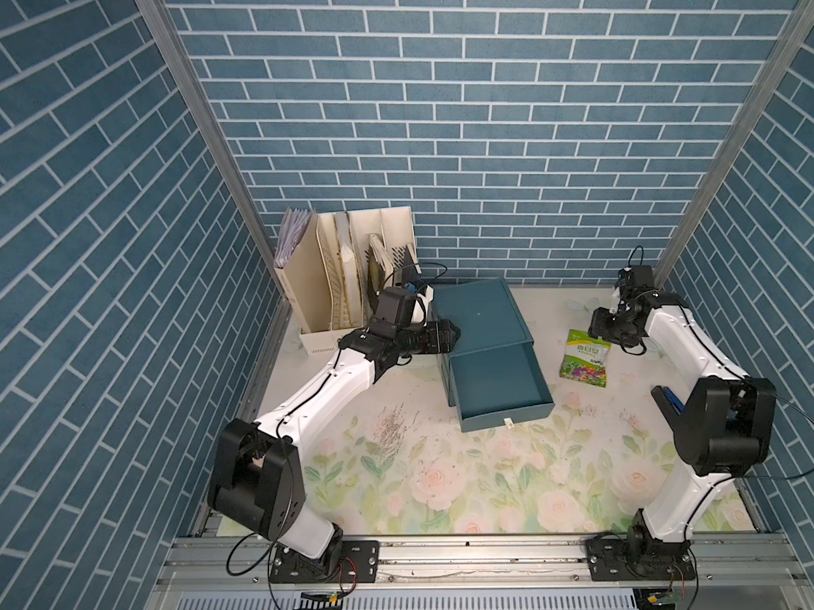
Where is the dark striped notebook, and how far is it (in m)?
(401, 255), 1.175 m
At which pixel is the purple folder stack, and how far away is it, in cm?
(295, 222), 95.6 cm
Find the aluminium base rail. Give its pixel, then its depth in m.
(421, 583), 0.736 m
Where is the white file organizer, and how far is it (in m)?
(327, 274), 1.041 m
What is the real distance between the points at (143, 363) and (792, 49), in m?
1.367
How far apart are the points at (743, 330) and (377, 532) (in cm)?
92.3
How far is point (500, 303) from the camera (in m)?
0.898
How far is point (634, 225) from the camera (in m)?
1.103
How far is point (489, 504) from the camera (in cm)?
82.6
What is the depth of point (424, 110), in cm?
86.3
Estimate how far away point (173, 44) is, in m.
0.740
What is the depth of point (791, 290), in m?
0.771
